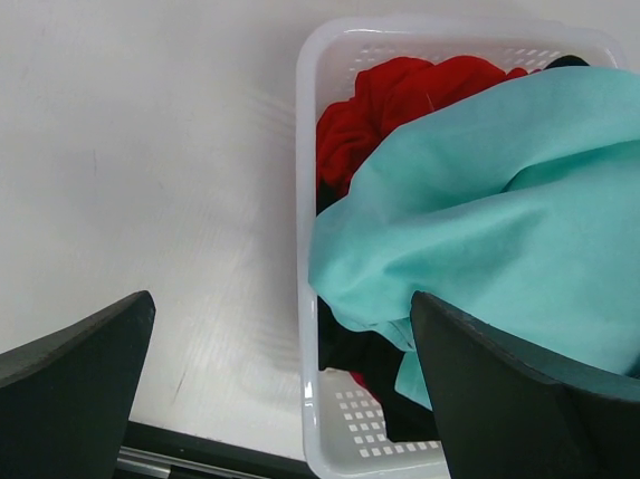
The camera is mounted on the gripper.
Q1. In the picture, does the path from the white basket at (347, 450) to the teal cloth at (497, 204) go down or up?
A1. up

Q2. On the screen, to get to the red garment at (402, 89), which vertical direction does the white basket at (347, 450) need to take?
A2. up

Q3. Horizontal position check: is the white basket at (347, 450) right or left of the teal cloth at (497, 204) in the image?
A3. left

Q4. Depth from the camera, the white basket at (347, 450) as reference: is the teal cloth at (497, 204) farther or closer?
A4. closer

